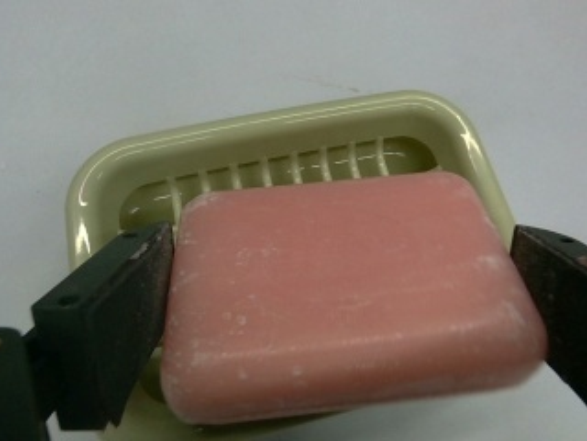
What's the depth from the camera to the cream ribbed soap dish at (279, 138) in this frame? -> 122 millimetres.
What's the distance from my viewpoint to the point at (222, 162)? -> 124 millimetres.
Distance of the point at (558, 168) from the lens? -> 158 millimetres.
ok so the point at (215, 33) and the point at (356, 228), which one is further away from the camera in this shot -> The point at (215, 33).
